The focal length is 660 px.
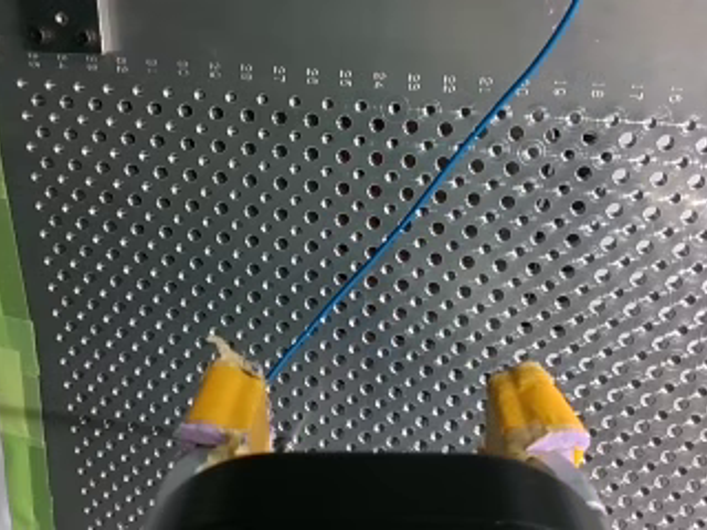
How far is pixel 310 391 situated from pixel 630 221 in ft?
0.781

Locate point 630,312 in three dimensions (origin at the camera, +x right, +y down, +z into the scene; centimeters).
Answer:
(16.8, 2.9, 40.0)

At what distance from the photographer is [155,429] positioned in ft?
1.672

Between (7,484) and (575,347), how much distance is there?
1.558 ft

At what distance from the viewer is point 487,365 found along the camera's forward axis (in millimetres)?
430

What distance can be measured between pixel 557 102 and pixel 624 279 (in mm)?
112

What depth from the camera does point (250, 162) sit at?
1.367ft

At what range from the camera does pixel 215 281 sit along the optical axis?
17.83 inches

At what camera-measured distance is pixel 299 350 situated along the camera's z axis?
0.457 meters

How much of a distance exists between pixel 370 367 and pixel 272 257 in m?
0.100

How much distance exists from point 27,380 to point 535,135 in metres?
0.415

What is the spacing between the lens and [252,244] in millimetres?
439

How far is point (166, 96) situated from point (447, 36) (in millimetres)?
173

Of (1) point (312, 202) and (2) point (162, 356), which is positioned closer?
(1) point (312, 202)

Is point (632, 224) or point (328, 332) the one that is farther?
point (328, 332)

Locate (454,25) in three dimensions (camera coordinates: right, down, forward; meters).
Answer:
(0.055, -0.130, 0.365)

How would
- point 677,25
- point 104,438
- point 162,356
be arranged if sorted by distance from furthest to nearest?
point 104,438 → point 162,356 → point 677,25

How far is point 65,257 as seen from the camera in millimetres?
470

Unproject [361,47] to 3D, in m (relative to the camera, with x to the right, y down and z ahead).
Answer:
(0.004, -0.123, 0.379)

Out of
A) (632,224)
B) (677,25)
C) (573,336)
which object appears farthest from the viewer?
(573,336)

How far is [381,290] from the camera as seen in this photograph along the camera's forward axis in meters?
0.429

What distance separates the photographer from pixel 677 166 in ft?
1.197

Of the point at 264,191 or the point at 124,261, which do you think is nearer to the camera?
the point at 264,191
